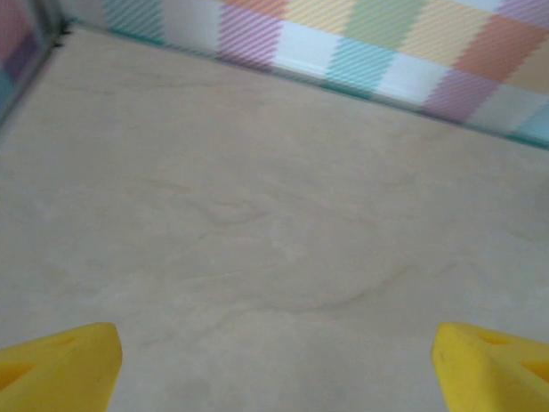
(1) Taking the point at (x=165, y=390) as the closer one, how much farther is the point at (x=509, y=149)? Answer in a sentence.
Solution: The gap is 26.1cm.
(2) Guess how far the point at (x=502, y=50) is from the lens. Answer in a sentence.
Solution: It's about 49.2cm away.
(3) distance from camera to the point at (x=8, y=100)? Tell me briefly.
Solution: 47.6cm or so.
(4) How distant is the point at (x=142, y=319) from the point at (x=411, y=337)? Tell me briefly.
Solution: Approximately 29.7cm.
